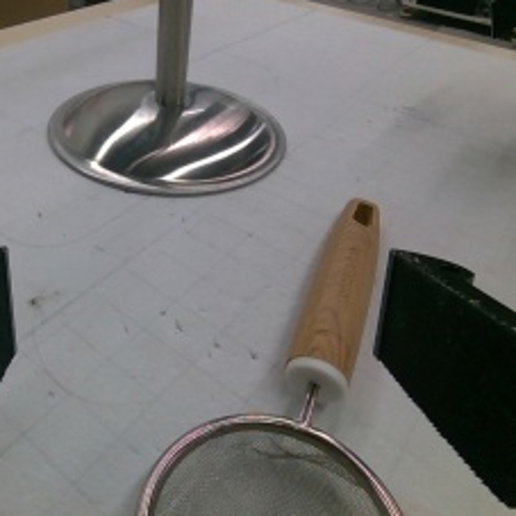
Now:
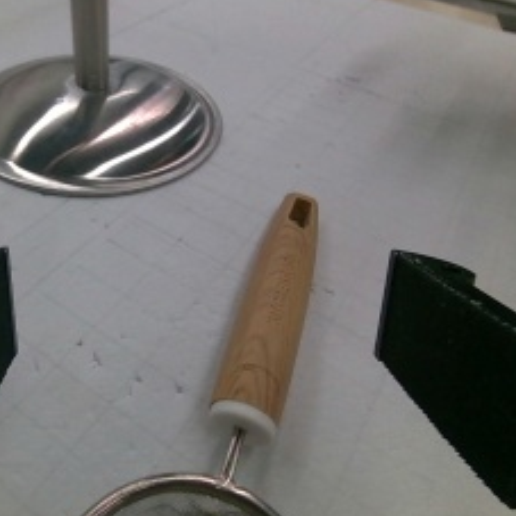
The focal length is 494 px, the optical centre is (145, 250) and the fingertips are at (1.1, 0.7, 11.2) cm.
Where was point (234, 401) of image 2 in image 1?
[310, 357]
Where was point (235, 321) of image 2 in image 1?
[303, 303]
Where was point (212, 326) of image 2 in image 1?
[282, 306]
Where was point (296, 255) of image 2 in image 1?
[361, 247]
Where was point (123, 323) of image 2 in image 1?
[201, 299]
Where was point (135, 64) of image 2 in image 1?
[203, 87]
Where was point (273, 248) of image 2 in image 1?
[340, 241]
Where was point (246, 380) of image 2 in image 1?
[320, 342]
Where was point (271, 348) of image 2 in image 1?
[341, 319]
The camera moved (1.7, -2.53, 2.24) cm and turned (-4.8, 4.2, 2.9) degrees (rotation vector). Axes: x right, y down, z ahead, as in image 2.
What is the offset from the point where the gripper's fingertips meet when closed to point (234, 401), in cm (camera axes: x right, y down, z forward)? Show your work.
Match in image 1: (310, 357)
Lens distortion: small
With the camera's turn undone = (310, 357) rotated by (4.8, -4.2, -2.9) degrees = (273, 305)
Disparity in y = 305 - 401 = -96 px
Pixels from centre = 305 - 250 = 55 px
Depth = (focal length * move down - pixels from centre * move ahead) / disparity = (494 * (-2.53) - 55 * 2.24) / (-96) = (-1249.82 - 123.2) / (-96) = -1373.02 / (-96) = 14.3 cm
Right of the camera = (x - centre x) * depth / focal length = (234 - 145) * 14.3 / 494 = 2.6 cm
Down from the camera = (y - centre y) * depth / focal length = (401 - 250) * 14.3 / 494 = 4.4 cm
Offset = (right, down, depth) - fingertips = (2.6, 4.4, 14.3) - (1.1, 0.7, 11.2) = (1.5, 3.7, 3.1) cm
Between the fingers? no
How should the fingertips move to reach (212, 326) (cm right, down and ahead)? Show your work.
Match in image 1: (282, 306)
Lens distortion: small
With the camera's turn undone = (282, 306) rotated by (4.8, -4.2, -2.9) degrees = (245, 258)
Disparity in y = 258 - 326 = -68 px
Pixels from centre = 258 - 250 = 8 px
Depth = (focal length * move down - pixels from centre * move ahead) / disparity = (494 * (-2.53) - 8 * 2.24) / (-68) = (-1249.82 - 17.92) / (-68) = -1267.74 / (-68) = 18.6 cm
Right of the camera = (x - centre x) * depth / focal length = (212 - 145) * 18.6 / 494 = 2.5 cm
Down from the camera = (y - centre y) * depth / focal length = (326 - 250) * 18.6 / 494 = 2.9 cm
Offset = (right, down, depth) - fingertips = (2.5, 2.9, 18.6) - (1.1, 0.7, 11.2) = (1.4, 2.2, 7.4) cm
Between the fingers? no
